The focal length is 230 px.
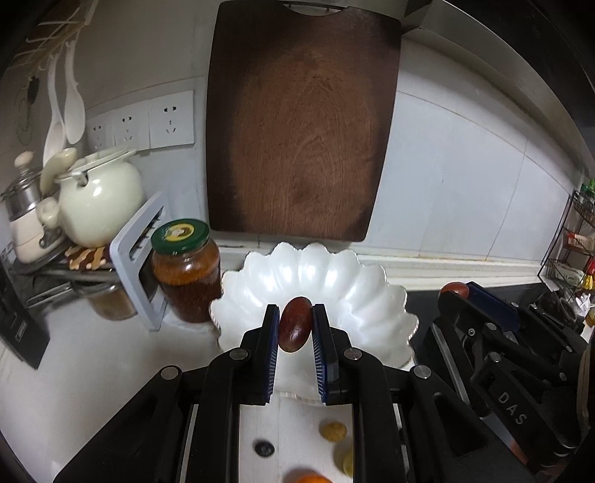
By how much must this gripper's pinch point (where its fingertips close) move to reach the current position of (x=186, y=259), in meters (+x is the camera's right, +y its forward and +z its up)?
(-0.136, 0.135, 0.026)

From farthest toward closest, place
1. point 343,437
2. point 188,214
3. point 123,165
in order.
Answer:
point 188,214 → point 123,165 → point 343,437

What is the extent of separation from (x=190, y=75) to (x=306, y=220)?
0.308 meters

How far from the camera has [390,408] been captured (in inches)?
2.00

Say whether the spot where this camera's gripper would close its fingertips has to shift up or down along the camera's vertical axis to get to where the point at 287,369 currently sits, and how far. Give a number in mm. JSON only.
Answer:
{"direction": "down", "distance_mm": 120}

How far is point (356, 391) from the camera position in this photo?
65mm

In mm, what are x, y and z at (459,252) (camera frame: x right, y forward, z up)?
(400, 450, -1)

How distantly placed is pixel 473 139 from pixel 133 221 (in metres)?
0.582

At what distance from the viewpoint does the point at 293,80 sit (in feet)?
0.799

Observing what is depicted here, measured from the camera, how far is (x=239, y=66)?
229mm

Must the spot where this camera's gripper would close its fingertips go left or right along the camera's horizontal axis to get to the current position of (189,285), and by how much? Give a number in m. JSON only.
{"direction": "left", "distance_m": 0.137}

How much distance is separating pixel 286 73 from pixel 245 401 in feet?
1.111

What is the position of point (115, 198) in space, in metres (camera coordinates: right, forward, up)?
(-0.248, 0.239, 0.075)

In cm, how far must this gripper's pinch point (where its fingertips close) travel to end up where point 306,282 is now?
27.7

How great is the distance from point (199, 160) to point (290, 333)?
0.332 metres

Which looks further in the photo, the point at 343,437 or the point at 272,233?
the point at 272,233

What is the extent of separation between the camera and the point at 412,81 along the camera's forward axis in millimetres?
251

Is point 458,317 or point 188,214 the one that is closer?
point 458,317

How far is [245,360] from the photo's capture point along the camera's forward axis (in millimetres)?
76

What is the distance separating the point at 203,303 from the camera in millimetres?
304

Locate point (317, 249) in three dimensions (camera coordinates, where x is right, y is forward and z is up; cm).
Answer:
(4.0, 41.5, 0.4)

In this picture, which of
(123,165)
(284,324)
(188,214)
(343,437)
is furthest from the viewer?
(188,214)

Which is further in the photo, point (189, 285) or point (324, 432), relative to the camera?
point (189, 285)

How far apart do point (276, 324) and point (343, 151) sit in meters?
0.279

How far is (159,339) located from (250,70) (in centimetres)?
41.6

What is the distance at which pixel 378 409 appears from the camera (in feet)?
0.168

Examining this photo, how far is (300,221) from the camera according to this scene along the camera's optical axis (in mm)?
366
